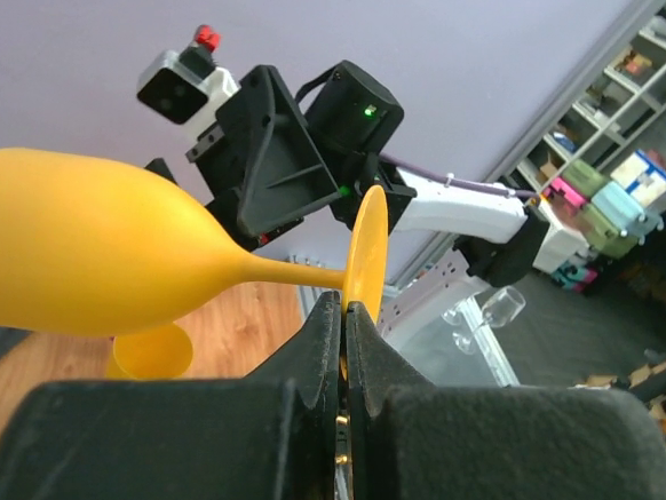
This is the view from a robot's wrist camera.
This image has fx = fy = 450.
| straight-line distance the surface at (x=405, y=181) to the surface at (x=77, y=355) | 0.490 m. |
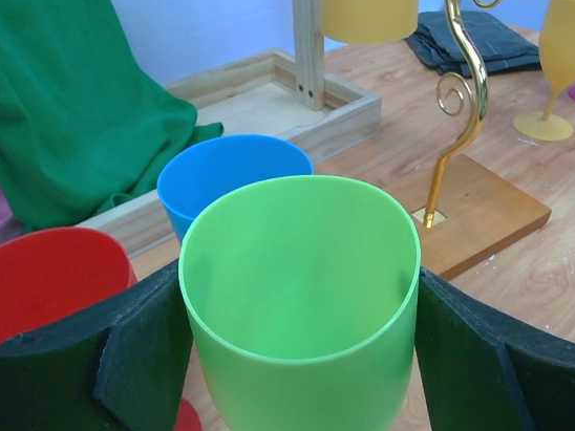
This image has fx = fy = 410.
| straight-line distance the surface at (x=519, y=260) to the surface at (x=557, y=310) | 0.057 m. |
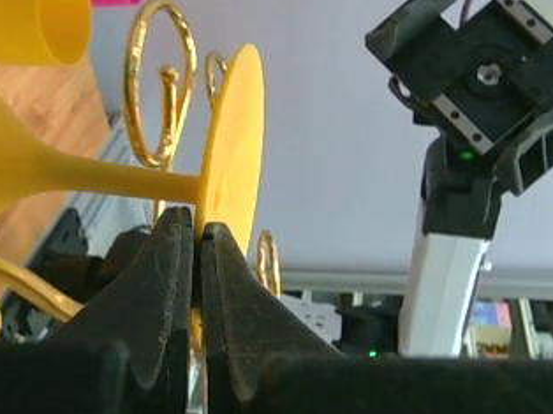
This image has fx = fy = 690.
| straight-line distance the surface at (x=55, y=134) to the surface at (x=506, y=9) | 0.534 m. |
